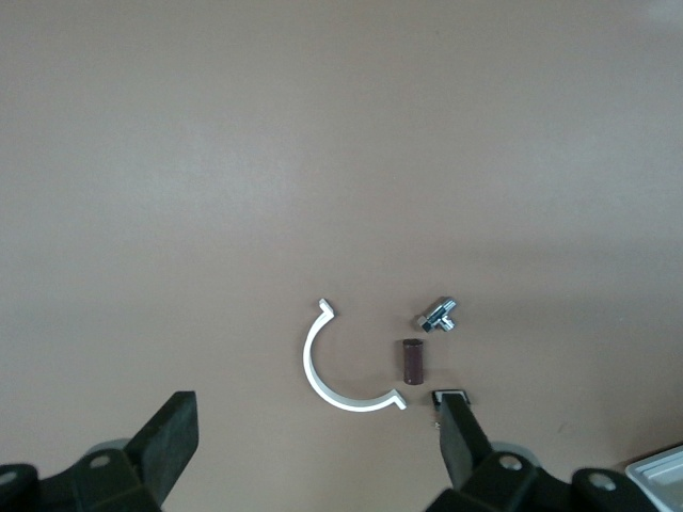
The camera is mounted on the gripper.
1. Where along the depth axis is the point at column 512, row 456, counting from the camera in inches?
That's 4.4 inches.
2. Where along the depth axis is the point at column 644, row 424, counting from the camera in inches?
That's 24.4 inches.
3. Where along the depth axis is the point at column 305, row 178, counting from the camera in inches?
That's 23.2 inches.
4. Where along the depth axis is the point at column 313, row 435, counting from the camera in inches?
That's 25.1 inches.
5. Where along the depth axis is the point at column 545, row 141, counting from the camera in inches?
That's 22.5 inches.
